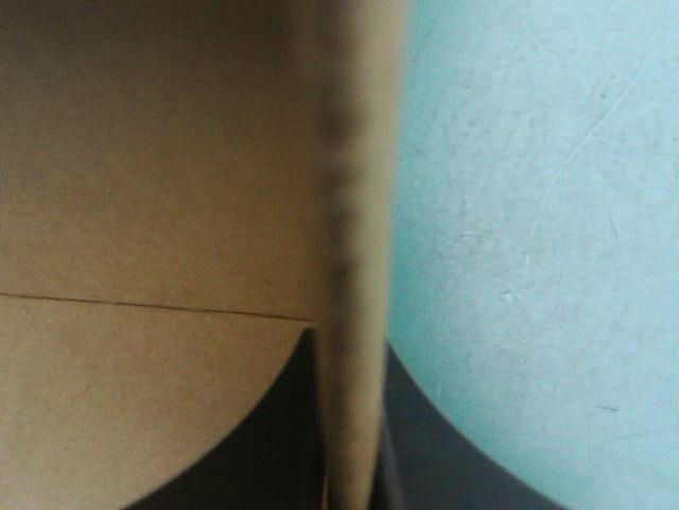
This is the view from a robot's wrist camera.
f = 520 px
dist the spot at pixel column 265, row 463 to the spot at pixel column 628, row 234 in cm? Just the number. 17.0
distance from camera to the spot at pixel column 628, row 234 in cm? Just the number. 19.1
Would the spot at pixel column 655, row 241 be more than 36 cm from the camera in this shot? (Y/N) N
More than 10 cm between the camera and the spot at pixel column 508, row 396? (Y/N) Y
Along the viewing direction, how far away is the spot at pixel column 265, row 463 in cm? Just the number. 6.9
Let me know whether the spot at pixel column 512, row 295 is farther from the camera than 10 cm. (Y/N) Y
